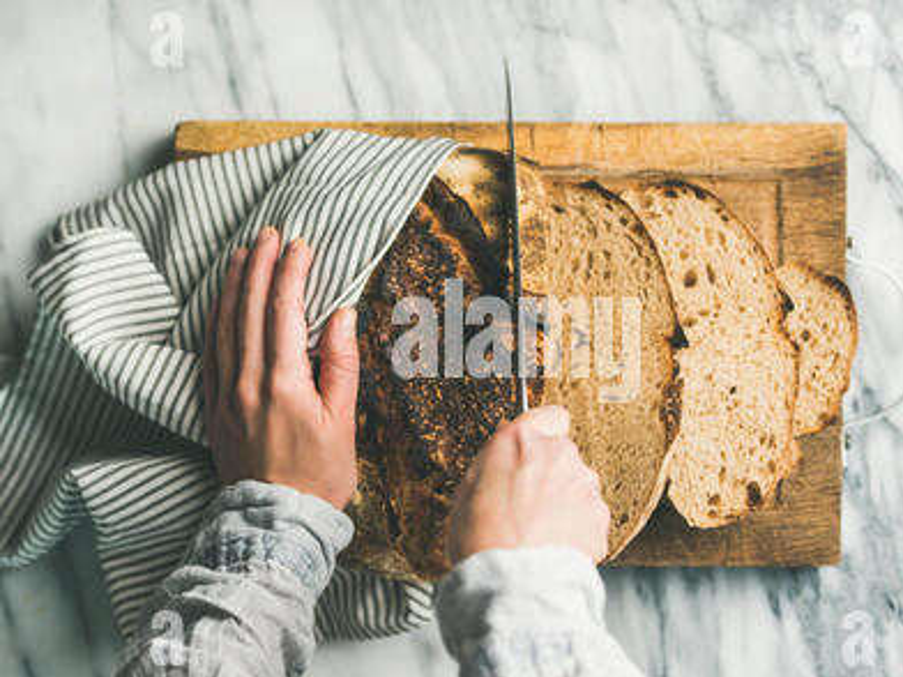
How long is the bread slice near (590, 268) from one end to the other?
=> approximately 9.1 inches
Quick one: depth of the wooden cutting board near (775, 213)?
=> approximately 31.4 inches
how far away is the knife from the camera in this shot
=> approximately 26.8 inches
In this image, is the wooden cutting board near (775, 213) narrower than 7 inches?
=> no
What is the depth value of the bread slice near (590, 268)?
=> approximately 28.8 inches
